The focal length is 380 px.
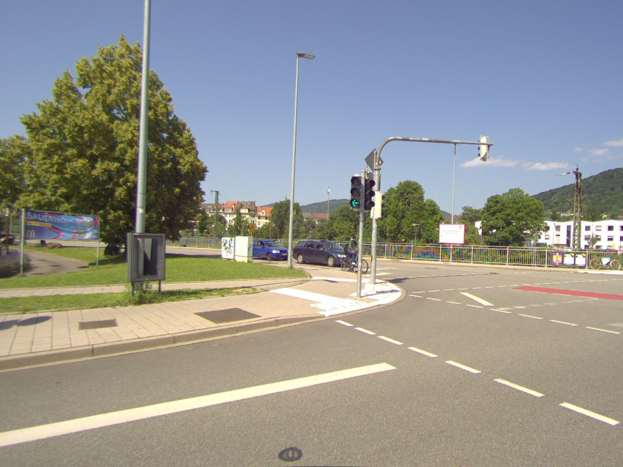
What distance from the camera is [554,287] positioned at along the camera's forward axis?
12.5 meters

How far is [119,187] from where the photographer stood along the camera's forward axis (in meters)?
19.9

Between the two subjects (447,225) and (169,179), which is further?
(447,225)

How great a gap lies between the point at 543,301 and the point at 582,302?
97 cm

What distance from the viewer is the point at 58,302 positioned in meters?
7.04

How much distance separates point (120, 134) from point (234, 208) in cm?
2820

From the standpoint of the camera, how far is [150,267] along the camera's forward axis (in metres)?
8.07

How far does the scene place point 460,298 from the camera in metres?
9.88

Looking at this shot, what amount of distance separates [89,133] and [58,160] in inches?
93.1

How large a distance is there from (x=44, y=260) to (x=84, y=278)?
1763 centimetres

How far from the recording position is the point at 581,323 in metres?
6.89

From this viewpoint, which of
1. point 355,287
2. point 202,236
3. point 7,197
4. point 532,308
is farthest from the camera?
point 202,236

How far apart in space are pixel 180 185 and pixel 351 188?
1822 cm

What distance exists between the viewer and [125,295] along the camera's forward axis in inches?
297

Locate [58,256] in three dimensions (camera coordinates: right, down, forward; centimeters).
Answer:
(-1783, 156, 2782)

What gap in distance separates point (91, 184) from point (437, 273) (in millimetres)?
17675

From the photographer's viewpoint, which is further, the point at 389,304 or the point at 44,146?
the point at 44,146

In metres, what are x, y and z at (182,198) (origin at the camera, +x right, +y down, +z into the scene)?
(-7.97, -2.10, 24.21)

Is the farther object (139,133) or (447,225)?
(447,225)

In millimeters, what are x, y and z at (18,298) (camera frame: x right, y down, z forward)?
(-5346, 1142, 7222)

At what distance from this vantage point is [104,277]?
11138mm

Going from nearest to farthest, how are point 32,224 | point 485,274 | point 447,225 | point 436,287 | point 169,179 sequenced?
point 436,287 → point 32,224 → point 485,274 → point 169,179 → point 447,225

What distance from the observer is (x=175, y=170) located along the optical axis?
24.3 meters
